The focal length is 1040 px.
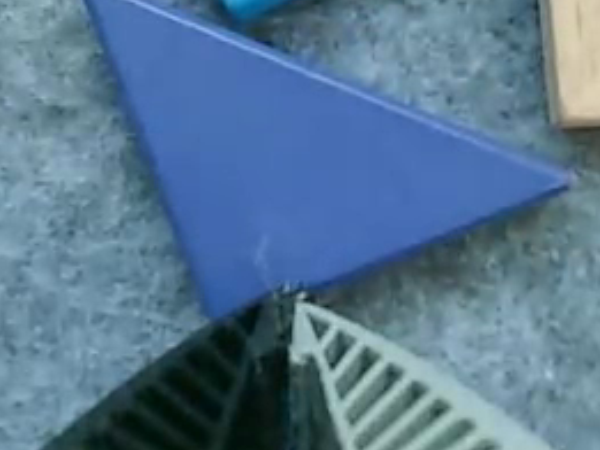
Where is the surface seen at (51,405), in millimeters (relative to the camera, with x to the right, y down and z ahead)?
(-32, 23, 136)

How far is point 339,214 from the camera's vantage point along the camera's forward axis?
0.404ft

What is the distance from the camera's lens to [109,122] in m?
0.14

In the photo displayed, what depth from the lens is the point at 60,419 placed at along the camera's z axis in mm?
136

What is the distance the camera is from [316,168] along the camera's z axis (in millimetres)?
124

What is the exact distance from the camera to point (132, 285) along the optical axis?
13.5 centimetres

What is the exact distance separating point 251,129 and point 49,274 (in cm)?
3.4

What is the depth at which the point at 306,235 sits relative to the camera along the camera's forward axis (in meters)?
0.12

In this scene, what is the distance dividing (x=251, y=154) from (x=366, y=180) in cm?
1.4

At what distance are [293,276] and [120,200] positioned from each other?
2.7 centimetres

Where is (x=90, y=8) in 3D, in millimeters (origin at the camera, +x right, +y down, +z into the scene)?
(-26, -27, 127)

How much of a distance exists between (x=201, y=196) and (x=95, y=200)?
0.02m

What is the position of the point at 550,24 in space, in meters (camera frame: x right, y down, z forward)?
(0.030, -0.024, 0.121)

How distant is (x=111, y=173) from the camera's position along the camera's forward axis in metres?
0.14

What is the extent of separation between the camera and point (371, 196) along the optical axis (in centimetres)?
12.3

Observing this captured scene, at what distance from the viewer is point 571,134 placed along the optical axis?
0.425 feet

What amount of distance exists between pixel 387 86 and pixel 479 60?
0.040 feet
